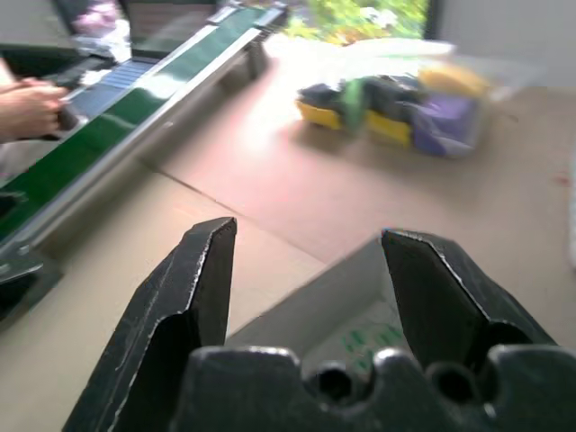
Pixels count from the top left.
> how far away is point (x=306, y=181) from the camera in this shot
Looks like 17.1 inches.
> At what distance from the camera does point (x=306, y=118) appear?
The camera is 19.8 inches from point (x=306, y=118).
> Which is nearest the camera out of point (x=409, y=130) and point (x=47, y=221)?
Point (x=47, y=221).
> For this image, determine the depth of point (x=205, y=184).
Depth: 18.0 inches.
